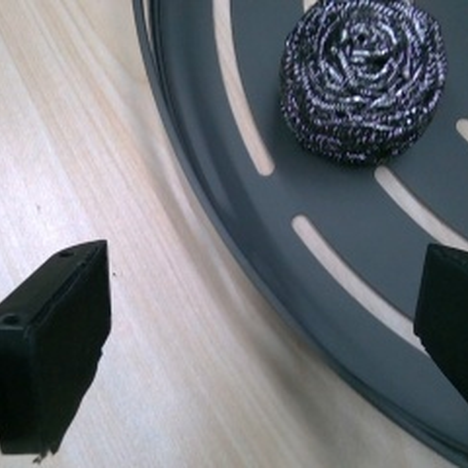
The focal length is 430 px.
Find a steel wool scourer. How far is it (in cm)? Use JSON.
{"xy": [363, 78], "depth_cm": 14.2}
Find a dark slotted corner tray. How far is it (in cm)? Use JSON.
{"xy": [377, 231], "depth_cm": 17.4}
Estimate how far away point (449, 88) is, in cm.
18.1
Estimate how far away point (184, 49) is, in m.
0.187
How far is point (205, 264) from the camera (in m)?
0.177
